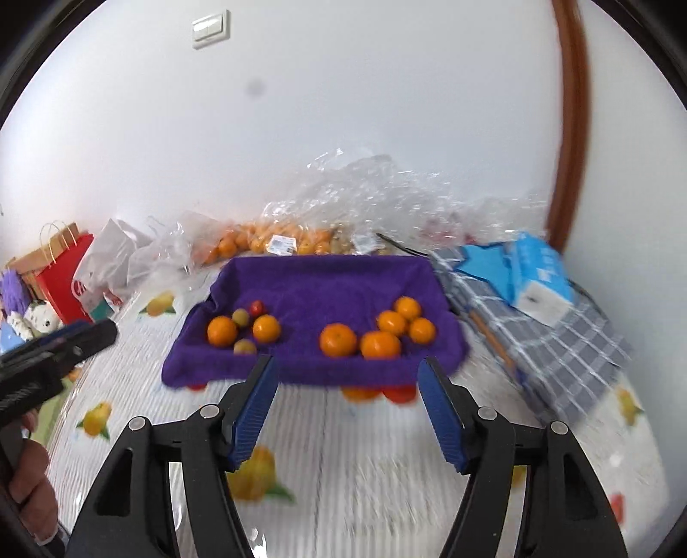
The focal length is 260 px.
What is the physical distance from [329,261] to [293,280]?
0.221ft

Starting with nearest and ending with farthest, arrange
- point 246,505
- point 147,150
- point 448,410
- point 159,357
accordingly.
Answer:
point 448,410
point 246,505
point 159,357
point 147,150

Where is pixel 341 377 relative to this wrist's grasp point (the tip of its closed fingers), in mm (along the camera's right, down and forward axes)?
(-8, 53, 139)

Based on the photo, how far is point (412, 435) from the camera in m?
0.23

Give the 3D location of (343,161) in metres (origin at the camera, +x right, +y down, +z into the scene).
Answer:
(-0.010, -0.264, 0.487)

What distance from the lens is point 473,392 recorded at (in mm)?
259

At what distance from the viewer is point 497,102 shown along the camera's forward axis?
382 millimetres

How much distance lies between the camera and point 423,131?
17.51 inches

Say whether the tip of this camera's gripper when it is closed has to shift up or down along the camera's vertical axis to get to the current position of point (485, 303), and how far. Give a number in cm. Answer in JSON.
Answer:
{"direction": "up", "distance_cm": 2.3}

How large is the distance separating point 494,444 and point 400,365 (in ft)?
0.68

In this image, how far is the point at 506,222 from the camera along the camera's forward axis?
18.75 inches

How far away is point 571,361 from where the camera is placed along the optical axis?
25.2 cm

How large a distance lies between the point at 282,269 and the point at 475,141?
1.537 feet

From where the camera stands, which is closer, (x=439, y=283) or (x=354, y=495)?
(x=354, y=495)

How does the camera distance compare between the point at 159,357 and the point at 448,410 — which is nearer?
the point at 448,410

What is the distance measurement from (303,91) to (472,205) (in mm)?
416

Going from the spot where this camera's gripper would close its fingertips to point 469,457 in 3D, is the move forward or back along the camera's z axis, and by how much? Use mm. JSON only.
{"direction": "back", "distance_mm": 70}

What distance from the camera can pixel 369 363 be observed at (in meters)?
0.26

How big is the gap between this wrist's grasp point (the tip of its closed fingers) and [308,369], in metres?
0.15

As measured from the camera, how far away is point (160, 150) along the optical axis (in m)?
0.44

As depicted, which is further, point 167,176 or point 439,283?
point 167,176

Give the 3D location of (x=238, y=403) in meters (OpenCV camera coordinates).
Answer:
(-0.036, 0.037, 0.076)

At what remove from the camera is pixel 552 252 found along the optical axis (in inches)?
13.88

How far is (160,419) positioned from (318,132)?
0.54m

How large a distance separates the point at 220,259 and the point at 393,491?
19.65 inches

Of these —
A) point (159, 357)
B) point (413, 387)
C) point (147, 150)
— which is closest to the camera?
point (413, 387)

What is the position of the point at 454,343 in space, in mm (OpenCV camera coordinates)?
(121, 57, 279)
